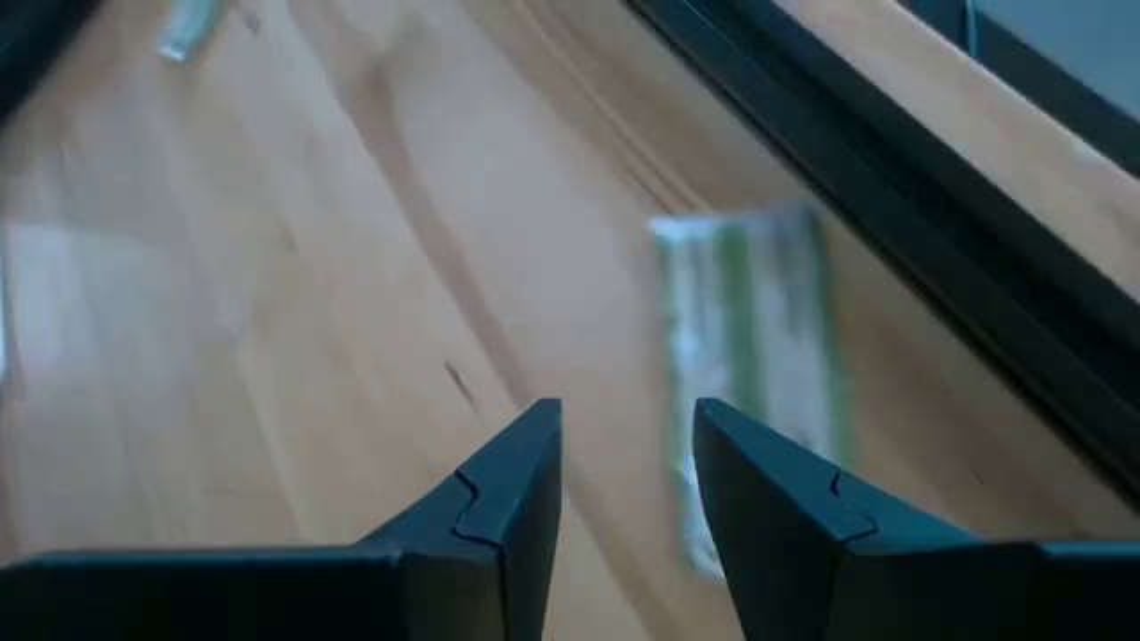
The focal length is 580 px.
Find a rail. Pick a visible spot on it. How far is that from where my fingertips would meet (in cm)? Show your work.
Where the fingertips would meet: pixel (639, 417), depth ≈ 10.9 cm
Rail: pixel (855, 170), depth ≈ 12.8 cm
Ahead = object depth - fingertip depth = 12.8 - 10.9 = 1.9 cm
Right of the fingertips ≈ 5.0 cm
Down from the fingertips ≈ -5.2 cm
Total distance = √(ahead² + right² + down²) = √(1.9² + 5.0² + (-5.2)²) = 7.5 cm
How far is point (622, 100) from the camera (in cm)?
16.3
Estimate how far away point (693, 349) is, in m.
0.140
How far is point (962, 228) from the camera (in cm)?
11.3
